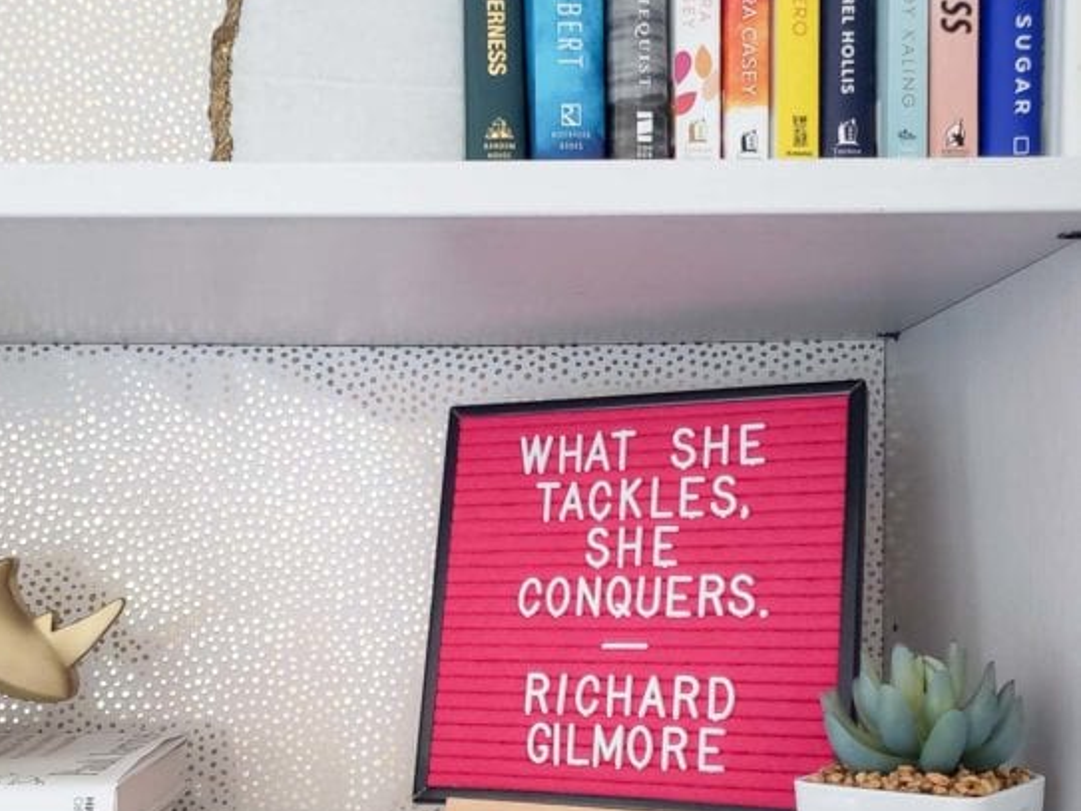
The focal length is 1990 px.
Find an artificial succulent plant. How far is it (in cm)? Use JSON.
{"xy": [924, 716], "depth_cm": 108.7}
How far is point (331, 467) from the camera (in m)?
1.384
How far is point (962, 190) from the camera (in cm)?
105.0
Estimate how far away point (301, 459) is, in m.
1.383
